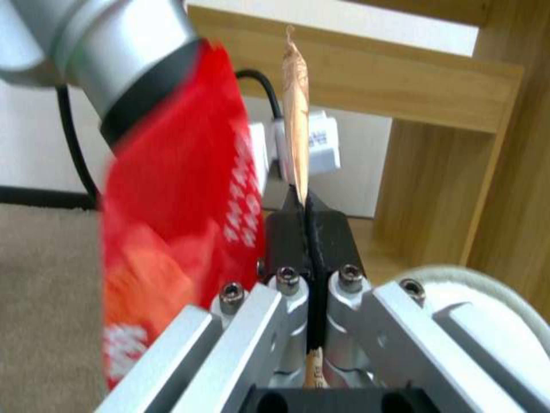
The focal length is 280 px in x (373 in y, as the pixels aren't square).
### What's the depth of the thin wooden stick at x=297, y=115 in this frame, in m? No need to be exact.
0.14 metres

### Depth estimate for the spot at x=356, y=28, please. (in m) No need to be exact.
0.91 metres

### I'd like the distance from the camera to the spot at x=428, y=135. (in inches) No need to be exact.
28 inches

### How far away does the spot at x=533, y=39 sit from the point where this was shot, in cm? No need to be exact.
57 centimetres

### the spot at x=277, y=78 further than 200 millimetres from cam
yep

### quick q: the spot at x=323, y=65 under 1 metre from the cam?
yep

